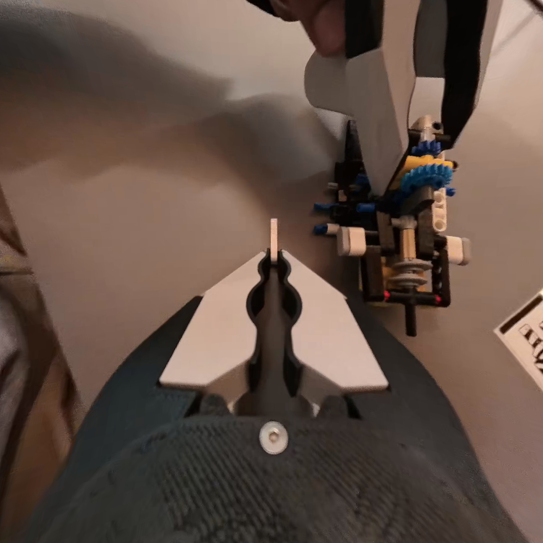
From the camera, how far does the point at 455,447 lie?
51mm

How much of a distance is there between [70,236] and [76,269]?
0.023 m

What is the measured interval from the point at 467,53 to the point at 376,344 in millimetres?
151

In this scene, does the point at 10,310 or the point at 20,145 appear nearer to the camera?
the point at 10,310

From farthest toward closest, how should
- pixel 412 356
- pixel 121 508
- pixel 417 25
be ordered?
pixel 417 25, pixel 412 356, pixel 121 508

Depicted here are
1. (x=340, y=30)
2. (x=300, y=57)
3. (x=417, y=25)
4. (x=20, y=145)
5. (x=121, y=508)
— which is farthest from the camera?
(x=300, y=57)

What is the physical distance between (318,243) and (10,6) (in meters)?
0.308

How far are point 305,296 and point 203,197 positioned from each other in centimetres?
11.0

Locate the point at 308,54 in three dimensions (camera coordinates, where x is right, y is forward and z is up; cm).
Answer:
(3.2, 20.6, 18.8)

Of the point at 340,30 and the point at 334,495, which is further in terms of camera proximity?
the point at 340,30

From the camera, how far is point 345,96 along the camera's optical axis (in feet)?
0.377

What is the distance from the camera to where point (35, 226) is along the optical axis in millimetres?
150

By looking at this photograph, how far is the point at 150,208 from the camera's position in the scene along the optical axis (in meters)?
0.159

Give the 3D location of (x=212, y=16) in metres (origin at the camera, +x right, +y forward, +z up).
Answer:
(-0.051, 0.208, 0.221)

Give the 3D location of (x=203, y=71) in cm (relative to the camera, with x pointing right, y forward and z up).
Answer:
(-5.4, 19.2, 16.0)

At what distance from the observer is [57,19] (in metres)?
0.194

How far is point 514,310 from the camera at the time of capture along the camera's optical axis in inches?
6.27

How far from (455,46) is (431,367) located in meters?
0.174

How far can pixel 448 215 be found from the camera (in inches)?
6.89

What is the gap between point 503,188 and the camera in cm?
18.4

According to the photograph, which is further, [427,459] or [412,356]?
[412,356]

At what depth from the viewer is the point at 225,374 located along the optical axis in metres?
0.066

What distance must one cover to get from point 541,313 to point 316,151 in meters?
0.193
